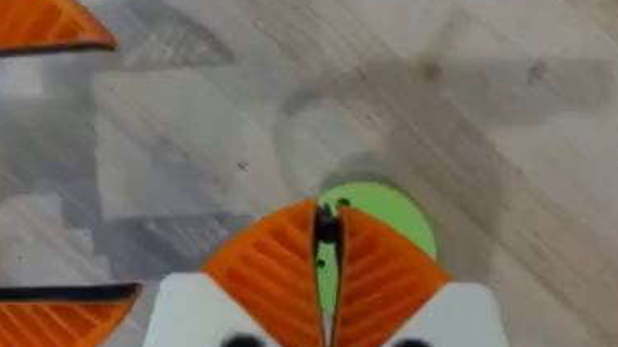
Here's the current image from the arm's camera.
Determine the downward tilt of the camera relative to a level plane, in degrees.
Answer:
78
